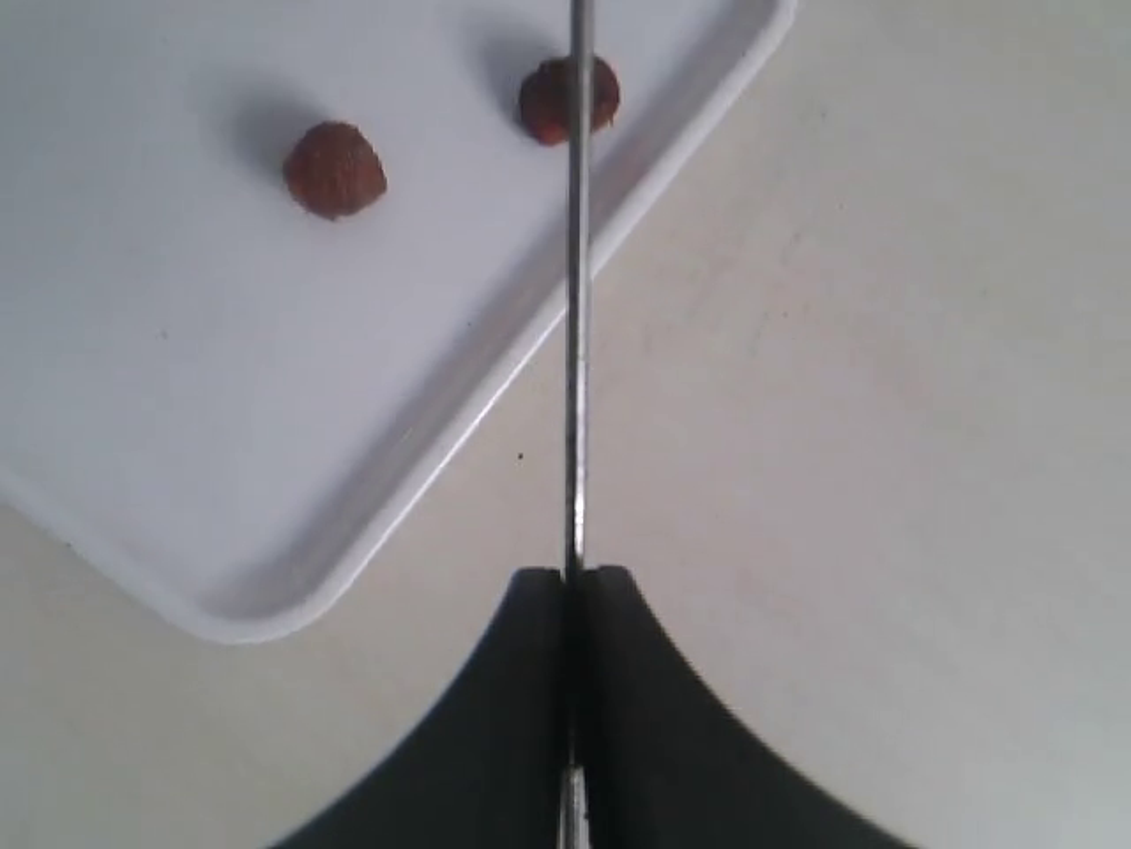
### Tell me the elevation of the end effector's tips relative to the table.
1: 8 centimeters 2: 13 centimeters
2: 13 centimeters

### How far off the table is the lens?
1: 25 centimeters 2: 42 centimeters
1: 25 centimeters

